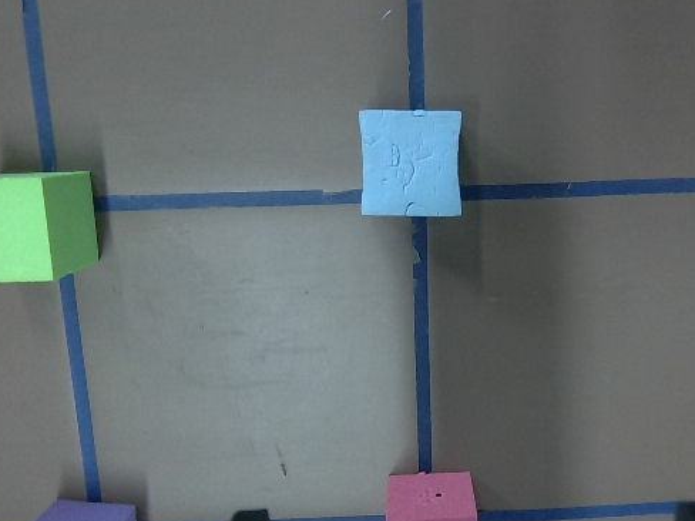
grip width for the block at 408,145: 5 cm
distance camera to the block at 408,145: 37 cm
